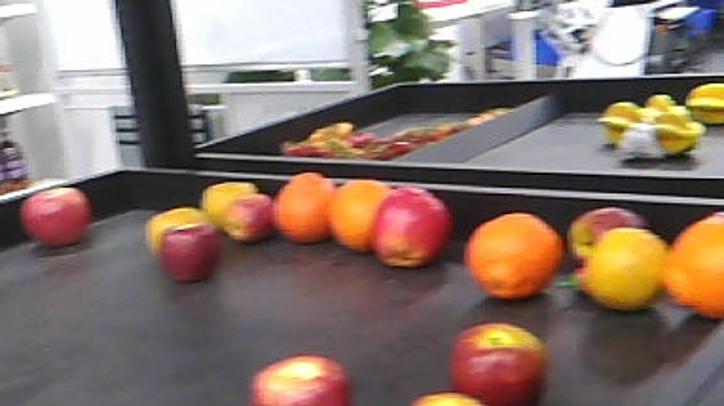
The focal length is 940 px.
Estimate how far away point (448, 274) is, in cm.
111.0
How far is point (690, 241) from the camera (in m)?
0.876
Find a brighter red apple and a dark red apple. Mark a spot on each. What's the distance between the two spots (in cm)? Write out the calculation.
Brighter red apple: pixel (302, 391), depth ≈ 68.5 cm
Dark red apple: pixel (501, 361), depth ≈ 68.5 cm
Difference in the image plane ≈ 14.7 cm
Depth difference = 68.5 - 68.5 = 0.0 cm
Total distance = √(difference in the image plane² + depth difference²) = √(14.7² + 0.0²) = 14.7 cm
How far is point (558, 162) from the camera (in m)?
1.564
